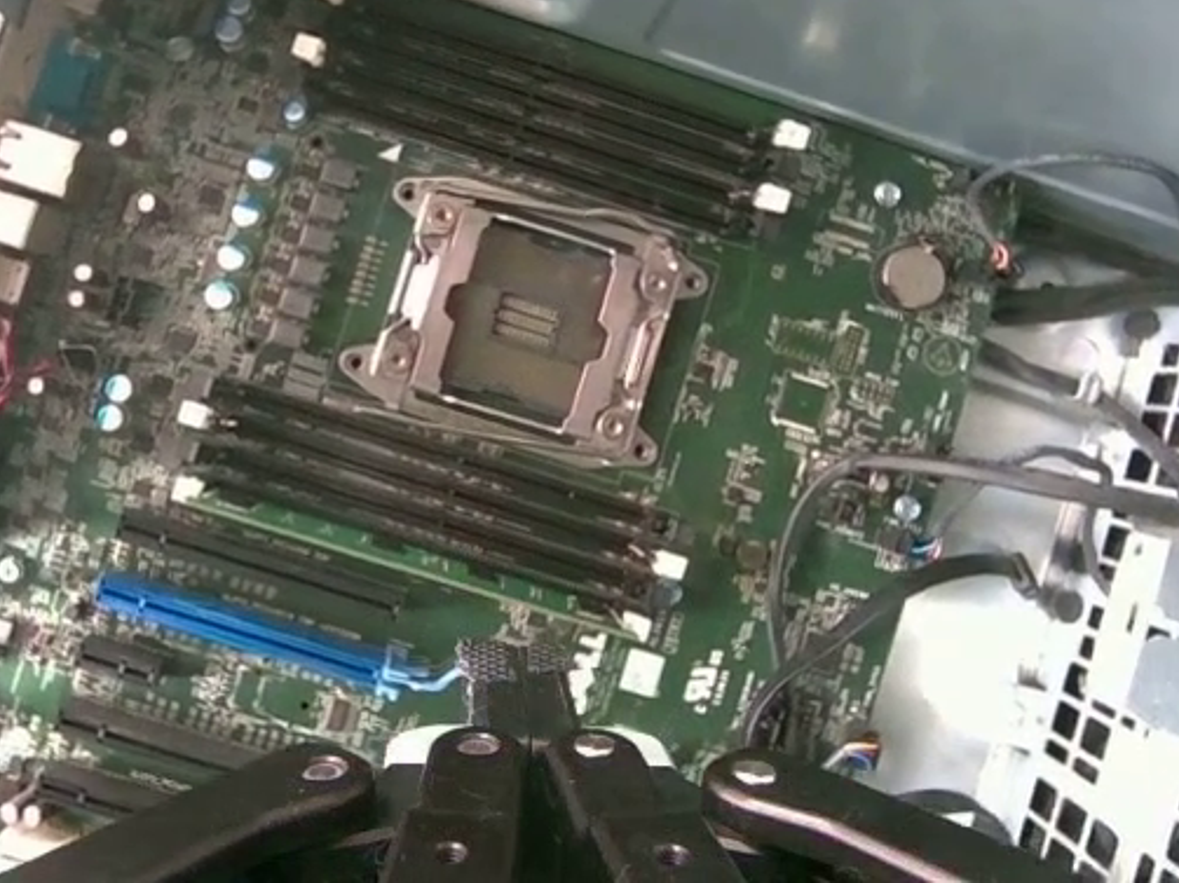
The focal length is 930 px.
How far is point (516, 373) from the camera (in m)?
0.29
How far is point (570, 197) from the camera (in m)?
0.29
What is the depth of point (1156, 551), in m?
0.22
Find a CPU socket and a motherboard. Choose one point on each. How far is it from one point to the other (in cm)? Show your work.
CPU socket: pixel (533, 303), depth ≈ 29.0 cm
Motherboard: pixel (455, 322), depth ≈ 28.8 cm
Gap in the image plane ≈ 2.5 cm
Depth gap = 29.0 - 28.8 = 0.2 cm
Total distance = sqrt(gap in the image plane^2 + depth gap^2) = sqrt(2.5^2 + 0.2^2) = 2.5 cm
